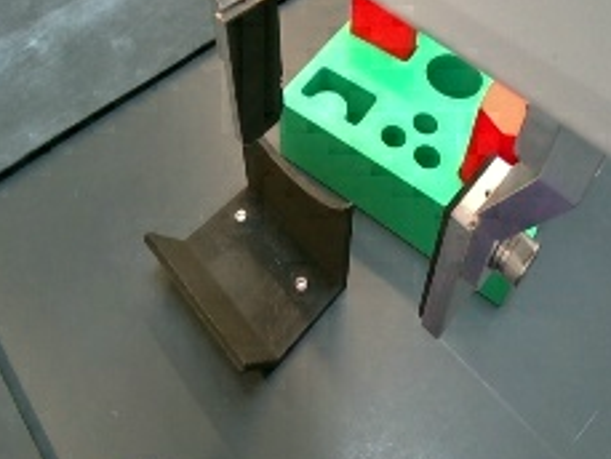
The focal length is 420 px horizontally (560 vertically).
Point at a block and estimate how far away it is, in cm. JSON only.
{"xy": [372, 22], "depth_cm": 39.5}
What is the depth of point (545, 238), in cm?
36.8
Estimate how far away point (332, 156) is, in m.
0.365
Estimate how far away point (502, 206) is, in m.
0.099
